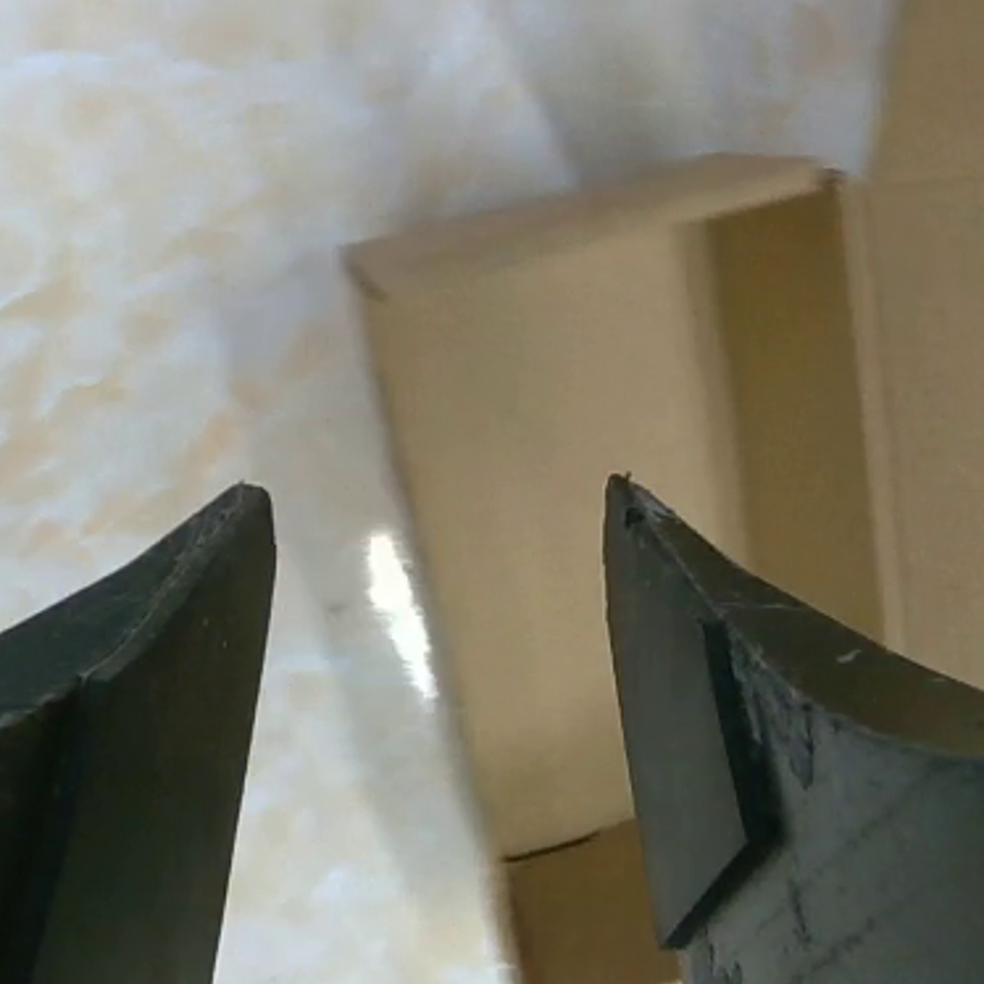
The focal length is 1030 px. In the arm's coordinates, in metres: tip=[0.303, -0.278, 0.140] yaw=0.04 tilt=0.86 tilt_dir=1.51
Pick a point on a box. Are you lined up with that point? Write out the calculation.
Box: pixel (551, 456)
Going straight down, the gripper lands at: (382, 442)
Offset right in the image ≈ 0.046 m
Offset up in the image ≈ -0.004 m
Image right, in the arm's axes = (cos(yaw), sin(yaw)) = (cos(0.04), sin(0.04)) = (0.999, 0.040)
Image up, in the arm's axes = (-sin(yaw), cos(yaw)) = (-0.040, 0.999)
Move = offset right × image right + offset up × image up = 0.046 × (0.999, 0.040) + (-0.004) × (-0.040, 0.999) = (0.046, -0.002) m
Target = tip + move = (0.303, -0.278) + (0.046, -0.002) = (0.349, -0.280) m
Length of the move = √(0.046² + (-0.002)²) = 0.046 m
Lined up (within 0.02 m)? 0.046 ≥ 0.02, so no
